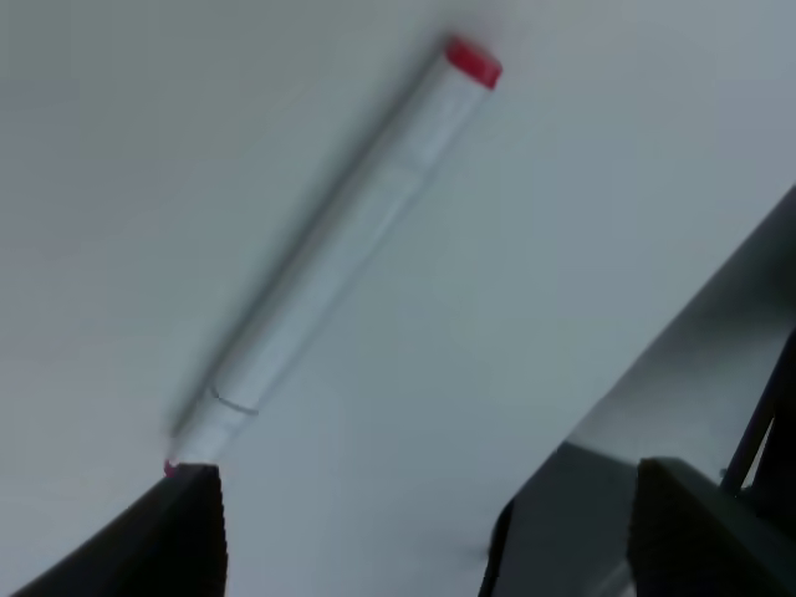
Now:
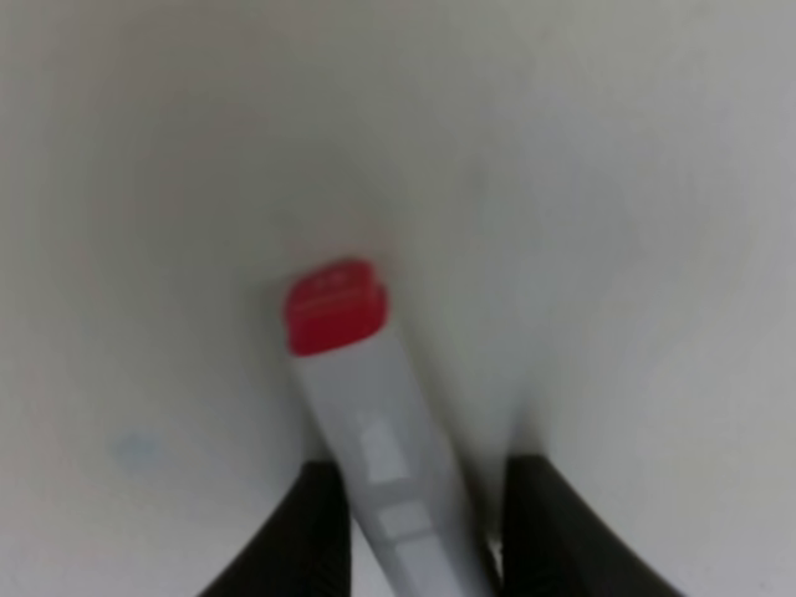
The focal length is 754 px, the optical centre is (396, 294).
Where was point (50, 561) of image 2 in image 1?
out of view
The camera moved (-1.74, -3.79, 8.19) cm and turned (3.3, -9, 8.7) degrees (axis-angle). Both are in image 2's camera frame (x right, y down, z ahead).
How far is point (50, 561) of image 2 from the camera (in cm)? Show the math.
Match in image 1: out of view, so can't triangulate
Depth ≈ 11.7 cm
